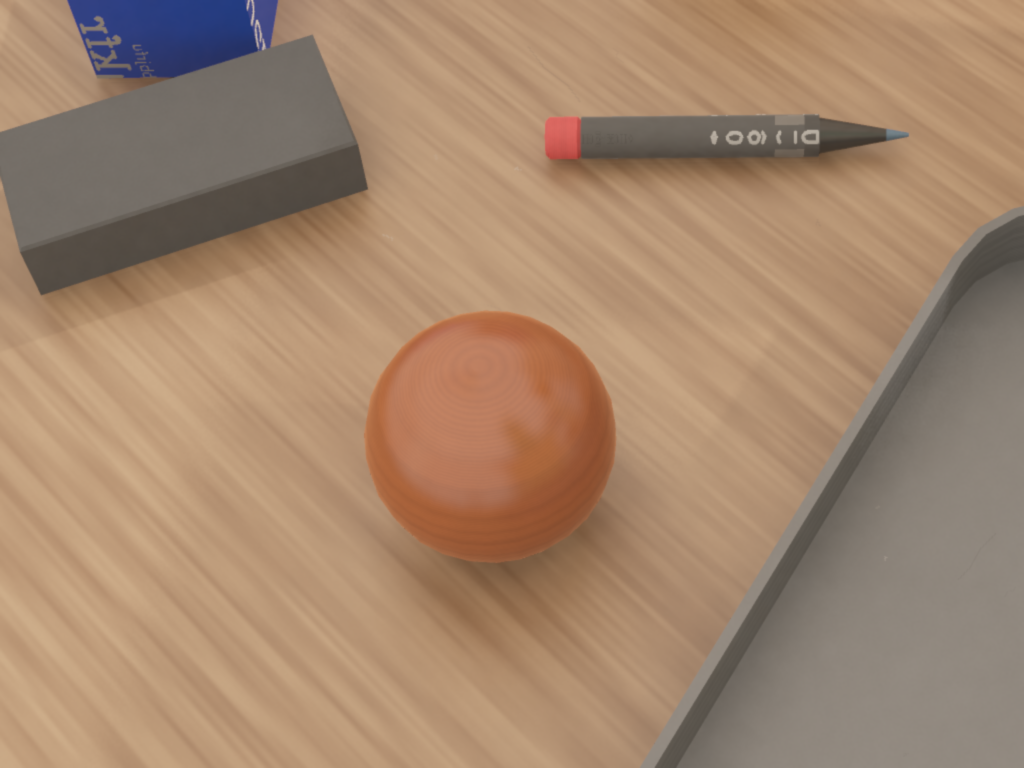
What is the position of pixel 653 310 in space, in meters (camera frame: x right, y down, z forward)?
(0.036, -0.019, 0.467)

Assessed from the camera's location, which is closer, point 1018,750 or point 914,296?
point 1018,750

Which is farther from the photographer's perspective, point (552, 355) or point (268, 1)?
point (268, 1)

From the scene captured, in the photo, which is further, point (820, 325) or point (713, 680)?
point (820, 325)

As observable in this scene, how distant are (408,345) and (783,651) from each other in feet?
0.352

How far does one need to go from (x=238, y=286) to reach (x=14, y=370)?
0.061 metres

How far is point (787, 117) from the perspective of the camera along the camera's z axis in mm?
484

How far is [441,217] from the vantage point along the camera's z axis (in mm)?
489

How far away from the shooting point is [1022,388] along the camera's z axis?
1.450 ft

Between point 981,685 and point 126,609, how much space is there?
19.5 centimetres

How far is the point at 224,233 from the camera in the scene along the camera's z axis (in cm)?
49.0

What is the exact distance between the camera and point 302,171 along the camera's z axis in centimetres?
48.1

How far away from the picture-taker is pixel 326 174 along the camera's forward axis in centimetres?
48.5

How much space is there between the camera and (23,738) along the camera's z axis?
415mm

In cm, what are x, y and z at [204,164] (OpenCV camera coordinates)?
(-8.0, -5.7, 47.9)

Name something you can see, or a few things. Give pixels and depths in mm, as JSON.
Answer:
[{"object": "ball", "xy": [490, 436], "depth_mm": 388}]

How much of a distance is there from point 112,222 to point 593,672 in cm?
17.1

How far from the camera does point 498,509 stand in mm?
392
